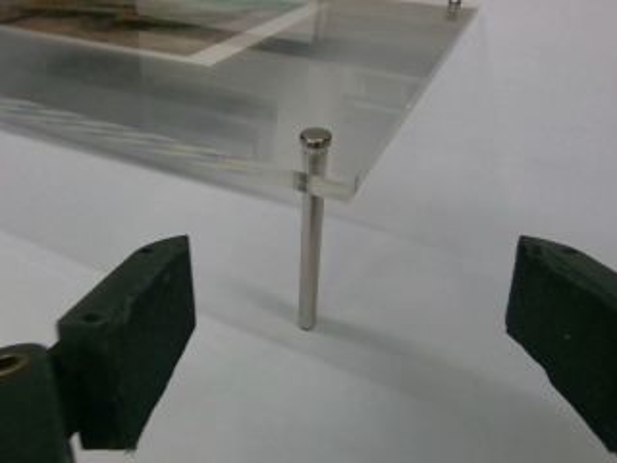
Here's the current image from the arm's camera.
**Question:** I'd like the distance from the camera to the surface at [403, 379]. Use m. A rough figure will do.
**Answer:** 0.13

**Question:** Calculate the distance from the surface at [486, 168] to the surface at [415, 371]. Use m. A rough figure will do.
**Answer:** 0.10

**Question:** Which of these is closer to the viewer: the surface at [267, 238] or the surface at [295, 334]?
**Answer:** surface at [295, 334]

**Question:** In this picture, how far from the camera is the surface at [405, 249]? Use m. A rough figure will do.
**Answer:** 0.16

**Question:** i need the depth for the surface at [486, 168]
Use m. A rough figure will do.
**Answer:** 0.18

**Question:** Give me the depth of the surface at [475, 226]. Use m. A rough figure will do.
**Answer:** 0.17

